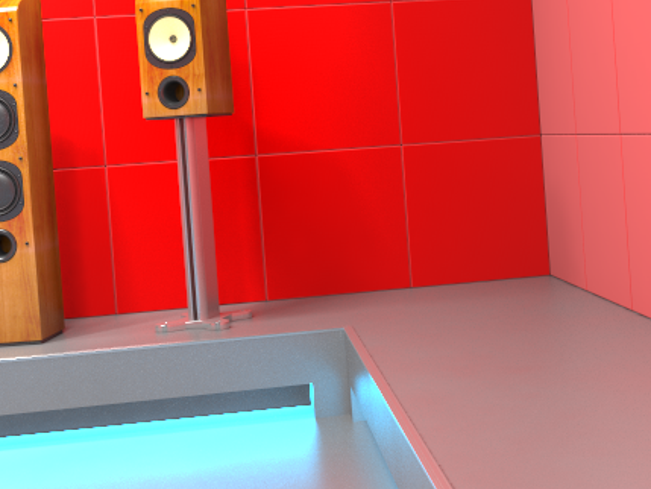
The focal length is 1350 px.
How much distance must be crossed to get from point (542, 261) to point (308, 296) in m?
0.83

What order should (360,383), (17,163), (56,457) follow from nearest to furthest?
(360,383), (56,457), (17,163)

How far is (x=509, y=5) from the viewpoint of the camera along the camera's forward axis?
15.3 ft

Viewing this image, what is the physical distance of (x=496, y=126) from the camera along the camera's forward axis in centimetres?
469

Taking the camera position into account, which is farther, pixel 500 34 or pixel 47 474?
pixel 500 34

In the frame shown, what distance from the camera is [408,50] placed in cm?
465

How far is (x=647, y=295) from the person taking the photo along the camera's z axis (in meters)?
3.59

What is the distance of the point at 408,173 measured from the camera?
468cm

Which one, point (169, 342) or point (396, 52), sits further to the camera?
point (396, 52)

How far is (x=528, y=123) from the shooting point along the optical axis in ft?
15.4

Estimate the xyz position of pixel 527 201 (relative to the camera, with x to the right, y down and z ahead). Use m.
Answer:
(0.71, -0.15, 4.72)

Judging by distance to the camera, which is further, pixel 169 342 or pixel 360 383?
pixel 169 342

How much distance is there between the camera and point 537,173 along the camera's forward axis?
4.72 meters

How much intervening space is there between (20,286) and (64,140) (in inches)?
27.1

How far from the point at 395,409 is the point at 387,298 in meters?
1.77

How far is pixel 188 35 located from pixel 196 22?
5 cm

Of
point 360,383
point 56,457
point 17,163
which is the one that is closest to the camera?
point 360,383

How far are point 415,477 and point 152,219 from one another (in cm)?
240

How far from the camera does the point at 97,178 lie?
4617mm

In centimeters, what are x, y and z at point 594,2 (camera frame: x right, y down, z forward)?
(79, -71, 386)

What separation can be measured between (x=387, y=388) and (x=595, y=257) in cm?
137

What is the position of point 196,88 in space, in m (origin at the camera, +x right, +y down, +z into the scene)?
(-0.38, -0.46, 4.05)

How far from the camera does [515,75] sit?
4682 millimetres
